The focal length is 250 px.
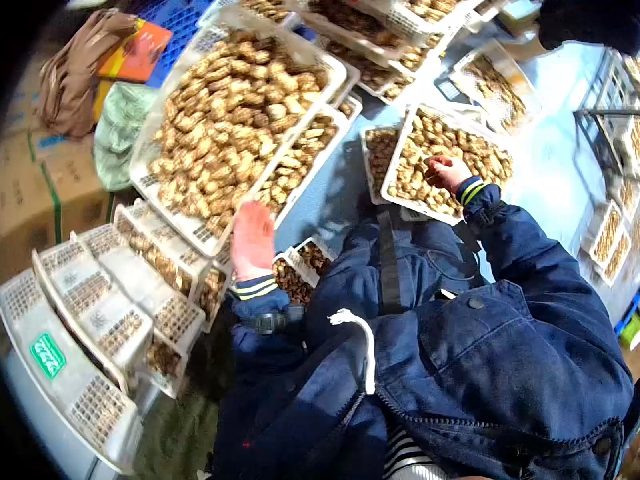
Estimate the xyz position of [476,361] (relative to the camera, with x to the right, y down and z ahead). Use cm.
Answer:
(11.6, 9.5, 14.3)

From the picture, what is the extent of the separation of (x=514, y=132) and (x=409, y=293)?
1.09m

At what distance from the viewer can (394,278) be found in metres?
0.41

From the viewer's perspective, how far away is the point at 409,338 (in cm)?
19.7

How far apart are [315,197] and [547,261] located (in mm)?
1079

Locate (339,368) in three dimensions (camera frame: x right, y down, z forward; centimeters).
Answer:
(1.3, 10.7, 18.5)

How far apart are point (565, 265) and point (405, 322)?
296 mm

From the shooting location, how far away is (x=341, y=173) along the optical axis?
1.21m

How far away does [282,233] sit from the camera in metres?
1.29

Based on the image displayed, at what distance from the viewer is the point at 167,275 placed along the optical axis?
57.2 centimetres

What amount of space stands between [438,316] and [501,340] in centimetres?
6.7

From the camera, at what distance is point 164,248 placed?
0.57 metres

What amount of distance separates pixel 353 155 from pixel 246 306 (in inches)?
39.29

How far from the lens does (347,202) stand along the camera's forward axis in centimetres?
127.6

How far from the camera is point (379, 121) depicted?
1007mm

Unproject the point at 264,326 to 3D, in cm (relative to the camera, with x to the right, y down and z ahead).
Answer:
(-9.4, 13.9, 38.0)

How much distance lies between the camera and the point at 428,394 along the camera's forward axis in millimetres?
137
